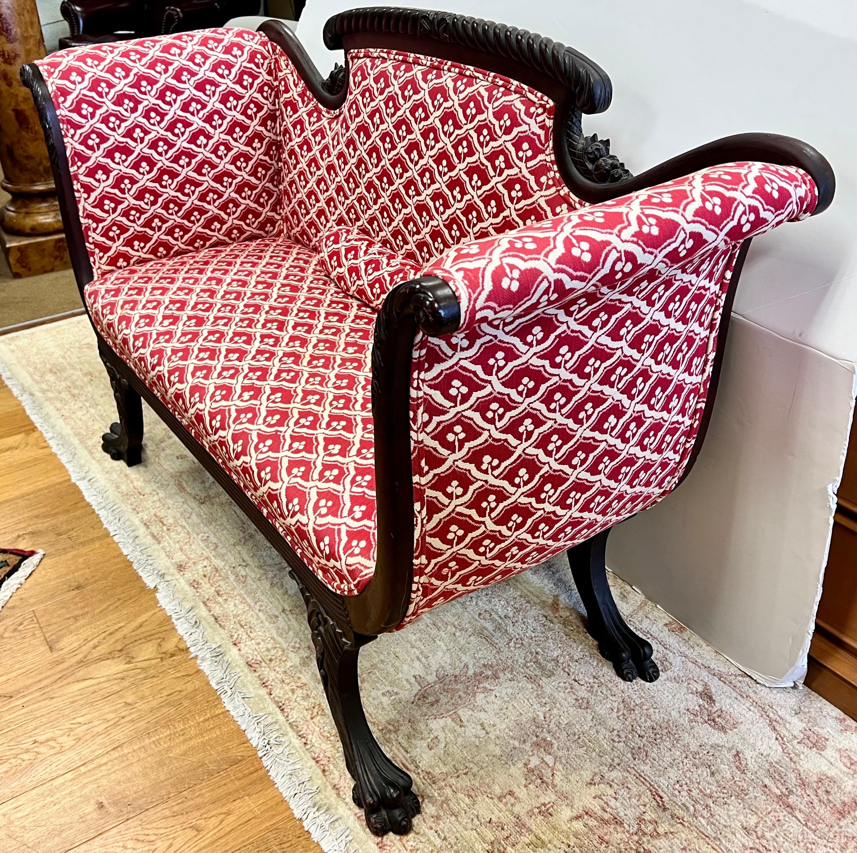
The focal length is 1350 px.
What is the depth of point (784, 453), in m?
2.081
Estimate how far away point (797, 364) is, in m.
2.003
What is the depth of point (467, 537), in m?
1.821
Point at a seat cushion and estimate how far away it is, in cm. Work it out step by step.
Position in the image: (263, 385)
Endpoints: (176, 259), (374, 568)
Span in the image = √((374 - 176)² + (568 - 259)²) = 367 px
True span ≈ 62.6 cm
Depth = focal length × true span / span in the image = 1350 × 62.6 / 367 = 230.3 cm
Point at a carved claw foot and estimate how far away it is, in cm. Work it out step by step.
Position in the image: (353, 723)
Endpoints: (294, 572), (397, 834)
Span in the image = √((397 - 294)² + (834 - 572)²) = 282 px
True span ≈ 43.0 cm
Depth = focal length × true span / span in the image = 1350 × 43.0 / 282 = 205.9 cm
